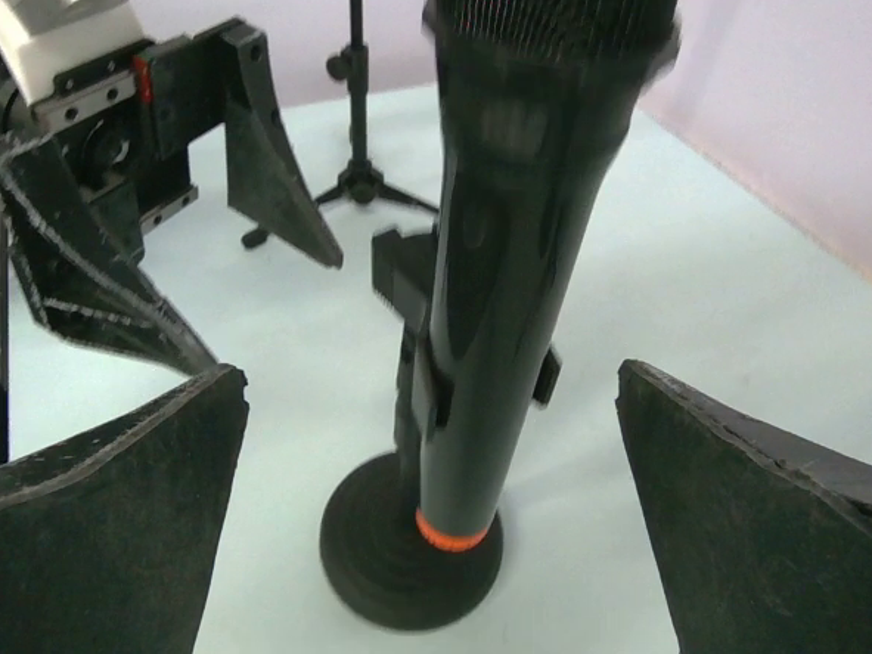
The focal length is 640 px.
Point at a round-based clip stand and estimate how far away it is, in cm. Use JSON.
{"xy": [412, 586], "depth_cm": 35.3}
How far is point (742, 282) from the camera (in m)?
0.568
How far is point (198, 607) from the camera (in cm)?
11.8
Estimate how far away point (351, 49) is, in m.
0.506
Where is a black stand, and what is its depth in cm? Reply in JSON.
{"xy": [360, 188], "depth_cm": 58.5}
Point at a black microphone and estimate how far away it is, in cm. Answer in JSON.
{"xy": [546, 15], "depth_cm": 10.6}
